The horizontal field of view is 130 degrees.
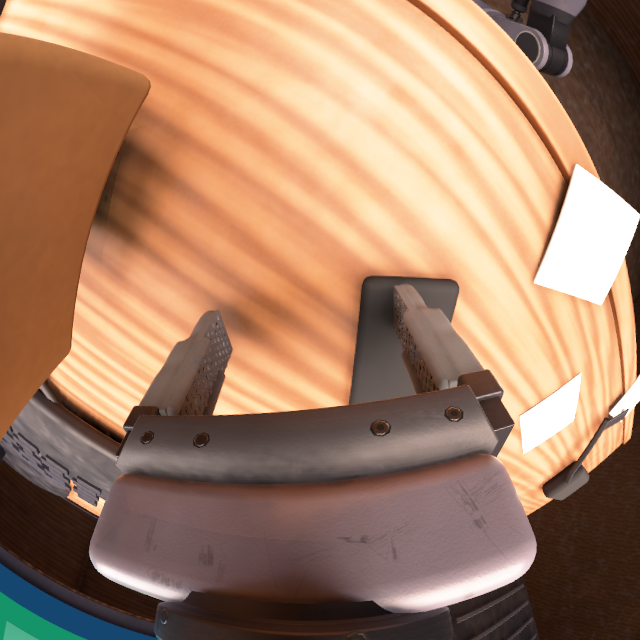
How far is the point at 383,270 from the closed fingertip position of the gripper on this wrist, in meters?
0.05

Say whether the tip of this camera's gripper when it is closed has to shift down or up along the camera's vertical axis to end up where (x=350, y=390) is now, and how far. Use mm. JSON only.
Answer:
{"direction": "down", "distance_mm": 50}

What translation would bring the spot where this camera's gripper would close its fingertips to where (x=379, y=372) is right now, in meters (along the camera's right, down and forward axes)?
(0.045, 0.034, 0.023)

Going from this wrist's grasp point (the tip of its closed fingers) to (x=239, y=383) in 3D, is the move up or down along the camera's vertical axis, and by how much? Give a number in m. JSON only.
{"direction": "down", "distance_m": 0.046}

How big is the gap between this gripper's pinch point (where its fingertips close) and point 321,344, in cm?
3.1

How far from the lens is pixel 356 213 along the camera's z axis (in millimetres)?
137

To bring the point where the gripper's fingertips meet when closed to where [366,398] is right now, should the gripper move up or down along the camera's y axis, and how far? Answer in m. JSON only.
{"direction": "down", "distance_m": 0.055}

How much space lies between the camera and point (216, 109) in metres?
0.11

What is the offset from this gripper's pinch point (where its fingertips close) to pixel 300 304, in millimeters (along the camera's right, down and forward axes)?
(-5, -9, 10)

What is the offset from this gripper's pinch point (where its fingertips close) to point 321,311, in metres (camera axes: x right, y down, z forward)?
(0.007, -0.005, 0.013)

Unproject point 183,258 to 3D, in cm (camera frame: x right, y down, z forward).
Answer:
(-7.9, -3.5, 14.6)

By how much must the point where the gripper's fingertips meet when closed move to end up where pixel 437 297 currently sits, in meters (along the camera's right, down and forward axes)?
(0.073, -0.012, -0.004)

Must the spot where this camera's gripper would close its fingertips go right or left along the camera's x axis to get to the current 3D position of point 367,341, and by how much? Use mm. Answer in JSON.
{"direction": "right", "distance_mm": 35}

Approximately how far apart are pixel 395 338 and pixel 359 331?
0.02 m

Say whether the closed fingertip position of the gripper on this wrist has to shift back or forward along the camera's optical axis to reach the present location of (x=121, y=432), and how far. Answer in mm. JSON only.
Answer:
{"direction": "forward", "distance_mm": 82}

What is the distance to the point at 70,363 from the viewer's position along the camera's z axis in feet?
0.61

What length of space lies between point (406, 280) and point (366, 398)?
0.09 meters

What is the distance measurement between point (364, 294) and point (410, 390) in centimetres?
8.3

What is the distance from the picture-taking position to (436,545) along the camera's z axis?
0.109ft

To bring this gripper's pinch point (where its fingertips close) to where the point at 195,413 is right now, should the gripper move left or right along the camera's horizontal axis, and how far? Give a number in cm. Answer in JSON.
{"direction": "left", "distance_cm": 4.5}
